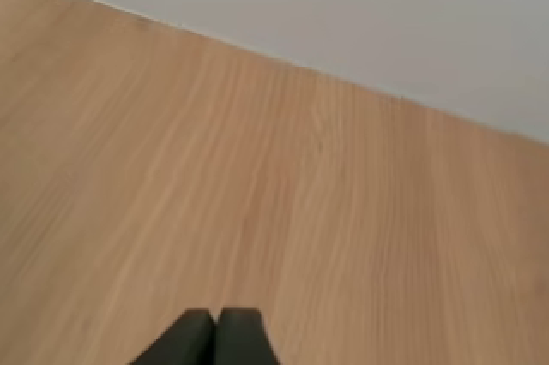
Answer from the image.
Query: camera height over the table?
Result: 22.2 cm
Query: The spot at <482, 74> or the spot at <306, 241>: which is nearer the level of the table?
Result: the spot at <306, 241>
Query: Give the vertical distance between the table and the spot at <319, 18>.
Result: 4.0 cm
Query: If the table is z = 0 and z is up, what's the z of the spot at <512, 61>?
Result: 5.6 cm
